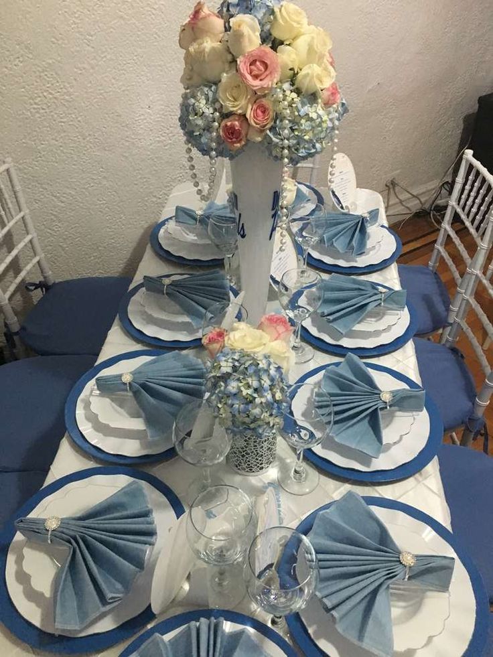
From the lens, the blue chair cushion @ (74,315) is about 2.30 m away.
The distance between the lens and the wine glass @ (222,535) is 1.27 m.
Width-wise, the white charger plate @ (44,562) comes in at 0.30 m.
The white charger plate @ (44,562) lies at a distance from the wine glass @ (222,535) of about 0.30 m.
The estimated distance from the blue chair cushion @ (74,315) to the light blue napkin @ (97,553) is 1.15 m.
